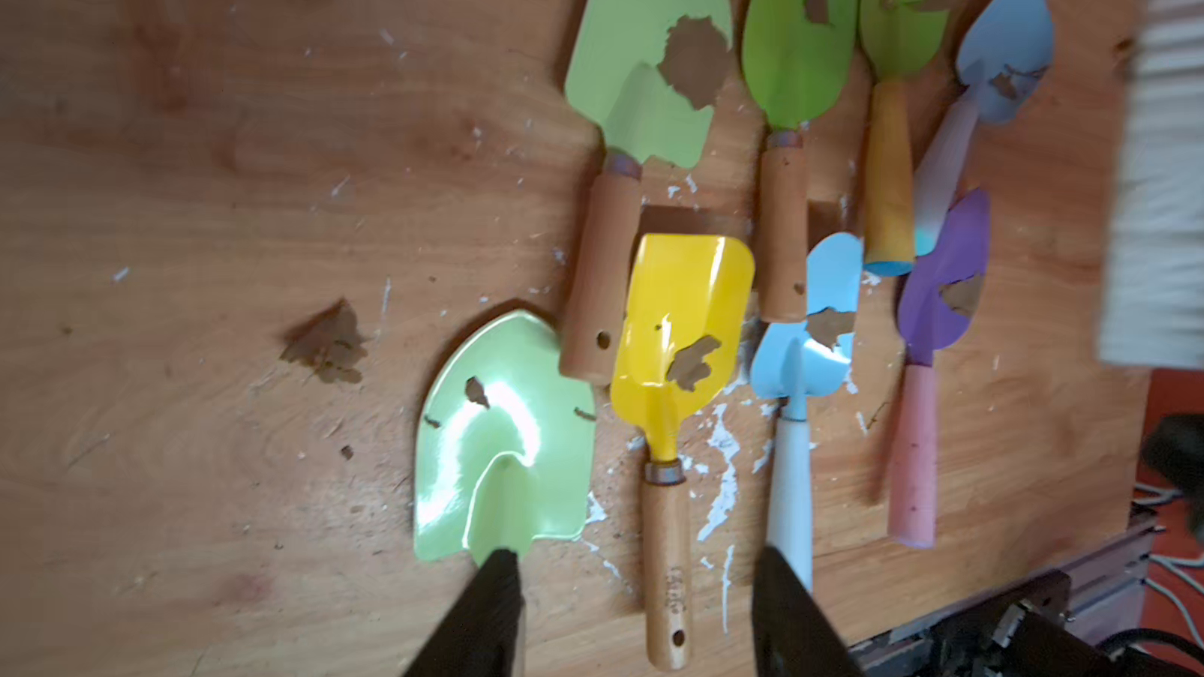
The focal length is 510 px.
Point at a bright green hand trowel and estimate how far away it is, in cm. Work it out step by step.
Pixel: (507, 421)
Edges: (417, 432), (594, 441)
Span in the image = √((594 - 417)² + (441 - 432)²) = 177 px
Real span ≈ 7.5 cm
Distance = focal length × real span / span in the image = 510 × 7.5 / 177 = 21.6 cm
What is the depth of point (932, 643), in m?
0.391
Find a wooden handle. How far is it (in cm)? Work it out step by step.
Pixel: (782, 162)
Edges: (782, 132), (782, 322)
Span in the image = 322 - 132 = 190 px
Real span ≈ 8.8 cm
Distance = focal length × real span / span in the image = 510 × 8.8 / 190 = 23.6 cm
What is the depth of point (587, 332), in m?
0.194
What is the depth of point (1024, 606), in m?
0.427
